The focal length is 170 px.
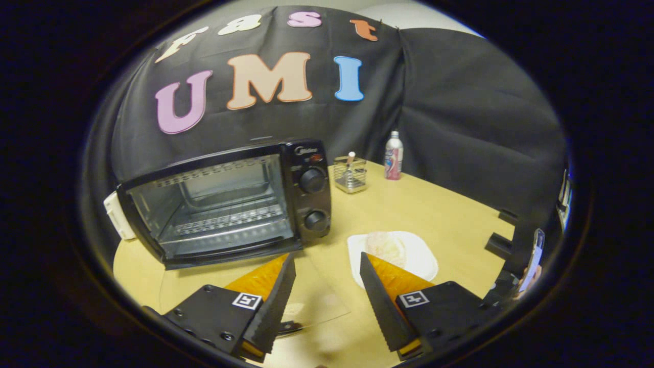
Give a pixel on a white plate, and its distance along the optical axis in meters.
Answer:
(421,255), 0.228 meters

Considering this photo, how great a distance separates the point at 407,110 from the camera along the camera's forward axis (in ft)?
2.75

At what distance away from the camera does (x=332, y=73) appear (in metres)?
0.62

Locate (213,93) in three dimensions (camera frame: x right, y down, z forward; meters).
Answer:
(-0.481, -0.460, 0.438)

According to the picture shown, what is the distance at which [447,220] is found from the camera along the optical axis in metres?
0.33

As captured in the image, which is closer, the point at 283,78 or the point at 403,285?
the point at 403,285

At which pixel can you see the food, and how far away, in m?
[384, 247], 0.259 m

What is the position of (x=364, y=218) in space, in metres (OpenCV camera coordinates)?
(0.078, 0.073, 0.378)

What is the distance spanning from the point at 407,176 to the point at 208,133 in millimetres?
874

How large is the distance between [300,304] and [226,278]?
129 mm

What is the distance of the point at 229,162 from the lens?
17.6 centimetres

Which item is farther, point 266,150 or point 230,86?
point 230,86

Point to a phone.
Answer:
[531,261]

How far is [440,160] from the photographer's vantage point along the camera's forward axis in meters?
0.78

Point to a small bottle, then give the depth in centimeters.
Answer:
(393, 155), 56.6 centimeters

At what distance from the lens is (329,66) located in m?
0.59

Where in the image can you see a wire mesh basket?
(350, 175)

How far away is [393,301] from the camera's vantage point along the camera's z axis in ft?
0.21

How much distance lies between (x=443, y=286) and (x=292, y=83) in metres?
0.82

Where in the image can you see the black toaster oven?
(230, 202)

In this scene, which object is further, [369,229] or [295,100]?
[295,100]

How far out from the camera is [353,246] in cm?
27.2

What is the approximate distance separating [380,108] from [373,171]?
1.455 ft
